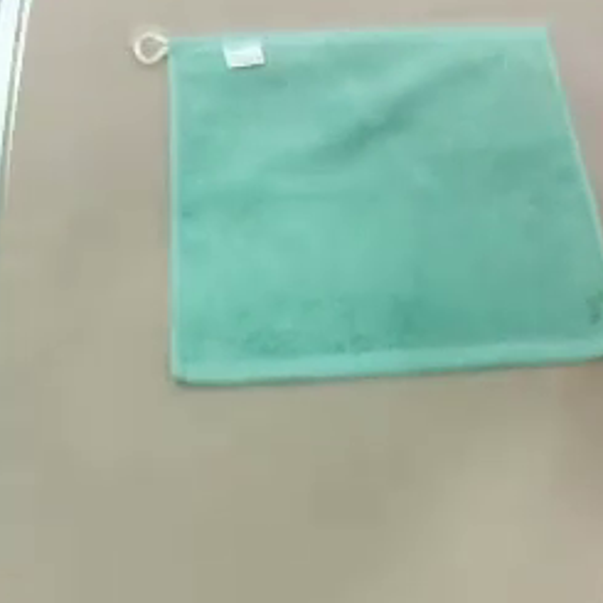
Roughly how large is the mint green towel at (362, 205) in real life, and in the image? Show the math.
Real size ≈ 34.2 cm
Opposite edges: (173, 211), (591, 198)
Apparent size = sqrt((591 - 173)^2 + (211 - 198)^2) = 418 px
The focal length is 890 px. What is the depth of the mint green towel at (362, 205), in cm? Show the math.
Distance = focal length * real size / apparent size = 890 * 34.2 / 418 = 72.8 cm
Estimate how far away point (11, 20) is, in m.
0.923
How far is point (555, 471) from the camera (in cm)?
62.3
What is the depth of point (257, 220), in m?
0.678
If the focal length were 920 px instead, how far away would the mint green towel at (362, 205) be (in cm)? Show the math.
Distance = focal length * real size / apparent size = 920 * 34.2 / 418 = 75.3 cm
